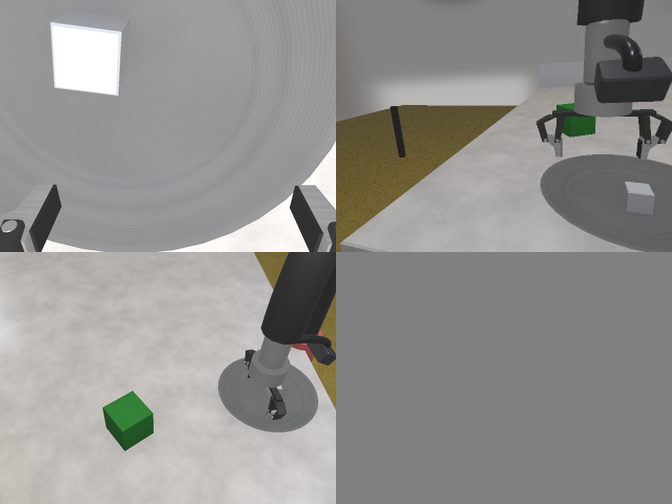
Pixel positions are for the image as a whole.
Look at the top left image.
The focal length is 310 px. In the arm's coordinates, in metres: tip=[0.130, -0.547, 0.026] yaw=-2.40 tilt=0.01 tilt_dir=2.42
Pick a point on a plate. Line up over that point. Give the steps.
Plate: pixel (173, 120)
Where the gripper would land: (174, 143)
Error right in the image ≈ -0.001 m
Error up in the image ≈ 0.013 m
Image right, in the arm's axes = (cos(yaw), sin(yaw)) = (cos(-2.40), sin(-2.40)) = (-0.737, -0.675)
Image up, in the arm's axes = (-sin(yaw), cos(yaw)) = (0.675, -0.737)
Move = error right * image right + error up * image up = -0.001 * (-0.737, -0.675) + 0.013 * (0.675, -0.737) = (0.010, -0.009) m
Goal = tip + move = (0.130, -0.547) + (0.010, -0.009) = (0.140, -0.556) m
Length of the move = sqrt(0.010^2 + (-0.009)^2) = 0.013 m
Lined up before the move (within 0.02 m)? 0.013 < 0.02, so yes
